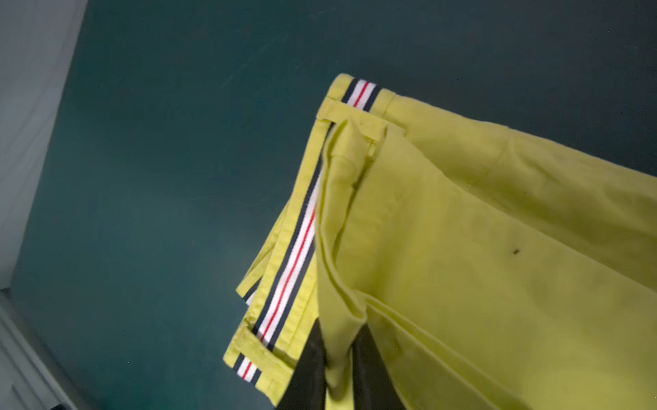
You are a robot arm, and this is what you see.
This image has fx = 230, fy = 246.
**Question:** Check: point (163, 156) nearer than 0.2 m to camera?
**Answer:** No

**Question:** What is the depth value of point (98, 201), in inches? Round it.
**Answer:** The camera is 11 in from point (98, 201).

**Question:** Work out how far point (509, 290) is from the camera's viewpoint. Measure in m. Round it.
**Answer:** Approximately 0.13 m.

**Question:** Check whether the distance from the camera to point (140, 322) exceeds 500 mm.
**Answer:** No

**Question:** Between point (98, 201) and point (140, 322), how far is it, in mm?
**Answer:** Estimated: 149 mm.

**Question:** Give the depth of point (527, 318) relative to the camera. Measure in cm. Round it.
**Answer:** 13 cm or so.

